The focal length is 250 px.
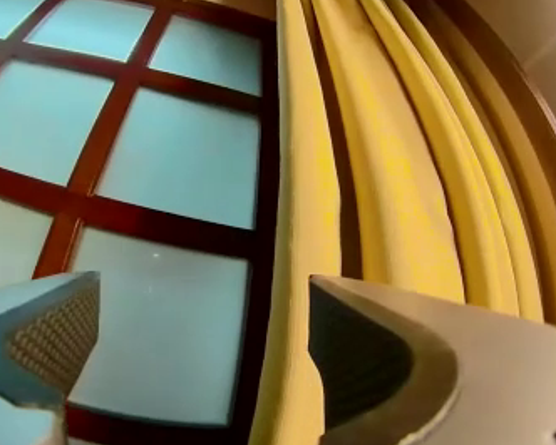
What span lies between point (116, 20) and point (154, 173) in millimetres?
386

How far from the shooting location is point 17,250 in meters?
0.213

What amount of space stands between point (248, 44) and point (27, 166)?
518 millimetres

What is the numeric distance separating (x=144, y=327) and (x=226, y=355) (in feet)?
0.345

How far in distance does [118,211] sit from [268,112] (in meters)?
0.315

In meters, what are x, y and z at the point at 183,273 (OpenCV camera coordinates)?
(-0.115, 0.069, 0.311)

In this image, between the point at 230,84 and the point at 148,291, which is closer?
the point at 148,291

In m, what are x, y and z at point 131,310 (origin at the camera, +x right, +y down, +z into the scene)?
(-0.164, 0.114, 0.272)

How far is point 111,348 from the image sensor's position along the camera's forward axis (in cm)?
25.1

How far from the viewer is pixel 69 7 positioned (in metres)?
0.289

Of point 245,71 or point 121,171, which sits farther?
point 245,71

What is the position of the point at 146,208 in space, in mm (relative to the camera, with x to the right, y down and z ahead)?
(-171, -12, 305)

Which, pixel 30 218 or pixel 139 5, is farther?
pixel 139 5

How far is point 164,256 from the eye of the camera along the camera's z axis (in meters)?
0.305

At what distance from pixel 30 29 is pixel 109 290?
21.08 inches

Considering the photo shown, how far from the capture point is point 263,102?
17.48 inches

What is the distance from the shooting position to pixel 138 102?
0.330 metres

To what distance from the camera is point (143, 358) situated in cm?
26.6

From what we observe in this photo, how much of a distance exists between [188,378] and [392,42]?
1.830 ft

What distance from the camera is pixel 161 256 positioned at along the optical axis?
0.993 ft

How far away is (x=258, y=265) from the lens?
0.358 meters
